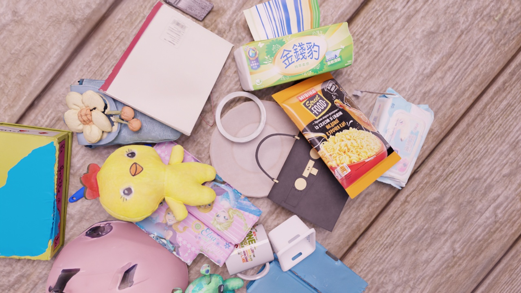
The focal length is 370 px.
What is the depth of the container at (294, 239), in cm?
71.3
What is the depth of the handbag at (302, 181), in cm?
70.3
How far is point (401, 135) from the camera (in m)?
0.71
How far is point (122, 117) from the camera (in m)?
0.57
